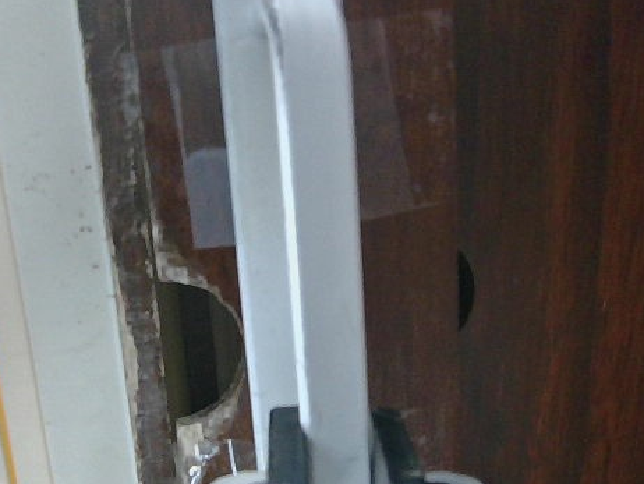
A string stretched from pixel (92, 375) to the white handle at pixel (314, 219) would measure 10.9 centimeters.
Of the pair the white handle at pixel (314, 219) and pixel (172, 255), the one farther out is pixel (172, 255).
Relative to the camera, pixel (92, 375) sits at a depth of 19.8 centimeters.
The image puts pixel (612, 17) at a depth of 20.5 centimeters.
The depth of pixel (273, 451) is 12.7 centimeters.
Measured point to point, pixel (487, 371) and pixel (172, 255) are 11.0 centimeters apart.
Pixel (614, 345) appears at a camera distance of 22.4 centimeters.
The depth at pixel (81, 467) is 20.2 centimeters.
